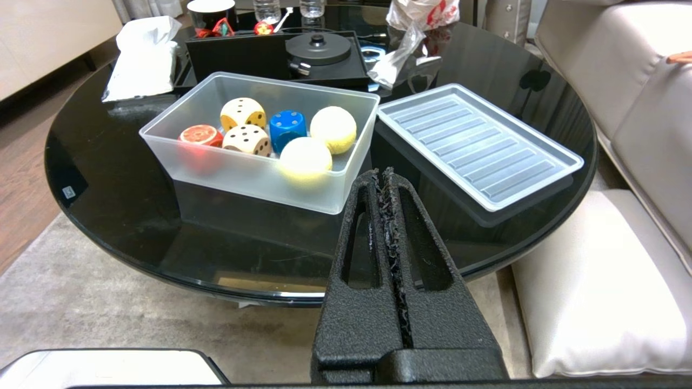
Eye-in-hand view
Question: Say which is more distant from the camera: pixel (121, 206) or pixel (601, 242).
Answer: pixel (601, 242)

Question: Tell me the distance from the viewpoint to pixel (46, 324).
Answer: 75.6 centimeters

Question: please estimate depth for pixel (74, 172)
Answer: 48.1 centimeters

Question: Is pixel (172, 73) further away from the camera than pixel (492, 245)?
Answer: yes

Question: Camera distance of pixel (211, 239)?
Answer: 39.6 centimeters

